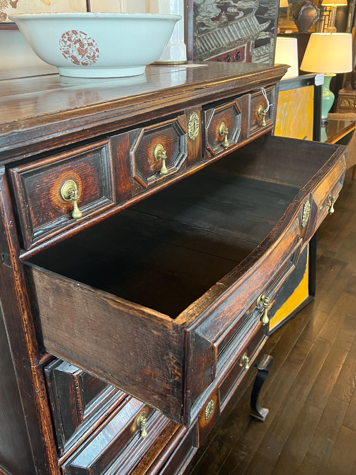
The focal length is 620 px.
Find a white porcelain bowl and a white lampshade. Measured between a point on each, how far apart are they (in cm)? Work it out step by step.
White porcelain bowl: at (96, 41), depth: about 150.1 cm
White lampshade: at (287, 55), depth: about 335.4 cm
Difference in the image plane: about 94.1 cm
Depth difference = 335.4 - 150.1 = 185.3 cm
Distance = sqrt(difference in the image plane^2 + depth difference^2) = sqrt(94.1^2 + 185.3^2) = 207.8 cm
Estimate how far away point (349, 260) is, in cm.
369.7
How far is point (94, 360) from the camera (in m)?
1.40
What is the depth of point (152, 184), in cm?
158.9
